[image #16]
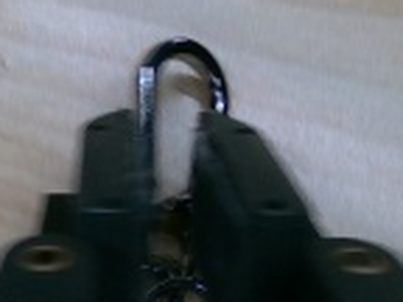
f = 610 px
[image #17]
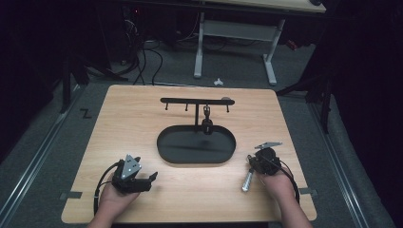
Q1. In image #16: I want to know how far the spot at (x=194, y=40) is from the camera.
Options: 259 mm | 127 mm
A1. 127 mm

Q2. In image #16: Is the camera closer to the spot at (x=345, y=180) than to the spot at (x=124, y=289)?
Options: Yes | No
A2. No

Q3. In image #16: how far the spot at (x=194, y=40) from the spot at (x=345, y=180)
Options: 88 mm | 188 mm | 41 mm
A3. 41 mm

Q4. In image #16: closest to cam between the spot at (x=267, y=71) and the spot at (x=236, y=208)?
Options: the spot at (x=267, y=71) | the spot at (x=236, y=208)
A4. the spot at (x=236, y=208)

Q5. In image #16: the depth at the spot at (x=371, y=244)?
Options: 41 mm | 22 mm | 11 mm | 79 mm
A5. 79 mm

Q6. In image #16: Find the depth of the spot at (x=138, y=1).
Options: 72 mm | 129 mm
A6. 129 mm

